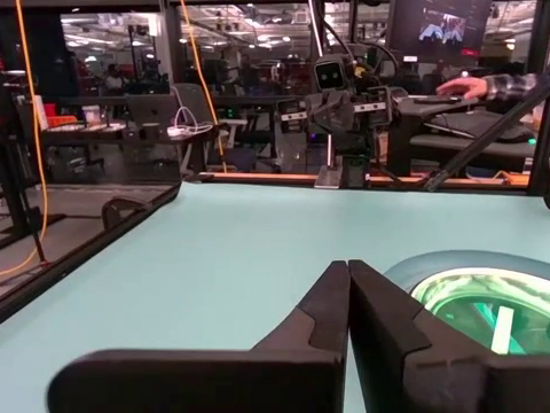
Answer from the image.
At what distance from the camera does the spot at pixel [222, 141] appear? No need to be exact.
9 feet
Estimate the distance that separates the spot at pixel [245, 155] and the spot at pixel [496, 129]. No need to be exact.
8 feet
nearer the camera? the spot at pixel [496, 129] or the spot at pixel [127, 158]
the spot at pixel [496, 129]
The spot at pixel [52, 351] or the spot at pixel [245, 155], which one's closer?
the spot at pixel [52, 351]
Which would the camera see as farther away: the spot at pixel [17, 246] or the spot at pixel [457, 65]?
the spot at pixel [17, 246]
how far is it the spot at pixel [52, 351] to the spot at pixel [457, 65]
No need to be exact.
5 feet
